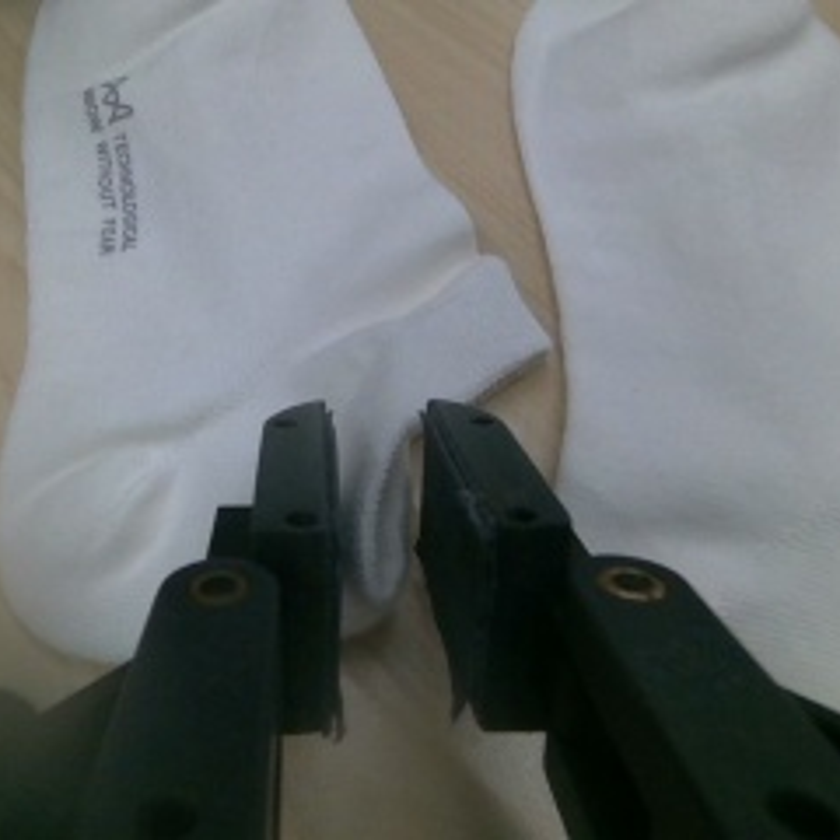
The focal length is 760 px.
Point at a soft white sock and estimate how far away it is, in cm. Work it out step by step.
Pixel: (264, 278)
Opposite edges: (30, 316), (536, 354)
Apparent span = √((536 - 30)² + (354 - 316)²) = 507 px
Physical span ≈ 8.8 cm
Depth = focal length × physical span / apparent span = 760 × 8.8 / 507 = 13.2 cm
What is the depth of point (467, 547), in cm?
7.9
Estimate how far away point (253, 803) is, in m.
0.048
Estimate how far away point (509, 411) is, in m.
0.119
